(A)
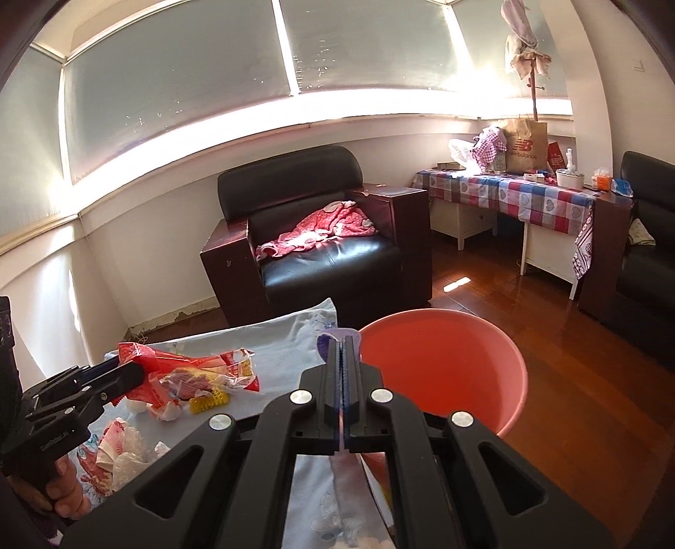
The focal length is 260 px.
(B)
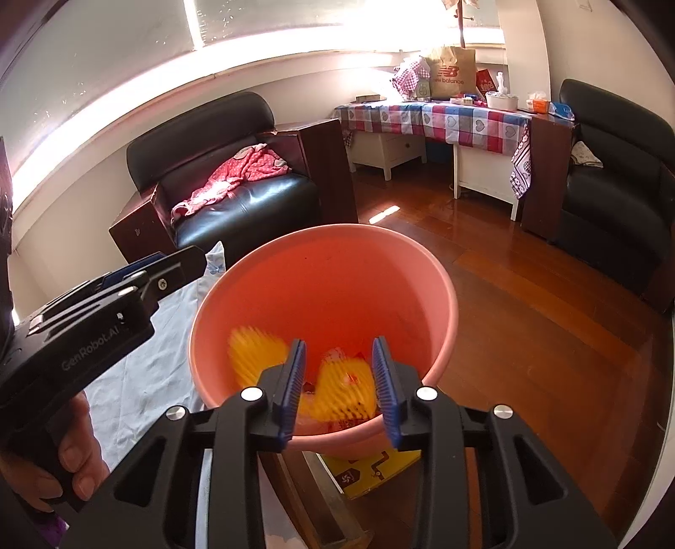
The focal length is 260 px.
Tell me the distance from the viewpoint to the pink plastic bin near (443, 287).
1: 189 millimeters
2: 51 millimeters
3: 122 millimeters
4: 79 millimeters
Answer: 1: 189 millimeters
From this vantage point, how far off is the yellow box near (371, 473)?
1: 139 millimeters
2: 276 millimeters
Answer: 2: 276 millimeters
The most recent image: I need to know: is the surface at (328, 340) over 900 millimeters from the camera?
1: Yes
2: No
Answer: 2: No
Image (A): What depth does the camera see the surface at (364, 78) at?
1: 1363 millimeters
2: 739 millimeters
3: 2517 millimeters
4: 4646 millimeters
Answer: 1: 1363 millimeters
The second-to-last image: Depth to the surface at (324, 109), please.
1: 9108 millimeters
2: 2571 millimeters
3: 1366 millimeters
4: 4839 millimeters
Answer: 3: 1366 millimeters
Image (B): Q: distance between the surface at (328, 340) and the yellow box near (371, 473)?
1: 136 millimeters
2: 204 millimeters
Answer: 2: 204 millimeters
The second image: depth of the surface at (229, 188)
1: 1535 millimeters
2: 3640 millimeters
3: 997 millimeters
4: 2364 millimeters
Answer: 3: 997 millimeters
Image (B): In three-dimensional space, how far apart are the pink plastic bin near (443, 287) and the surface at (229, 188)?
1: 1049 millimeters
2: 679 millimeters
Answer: 1: 1049 millimeters
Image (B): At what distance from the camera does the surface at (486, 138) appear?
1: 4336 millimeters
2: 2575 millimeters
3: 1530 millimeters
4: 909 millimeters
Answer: 4: 909 millimeters
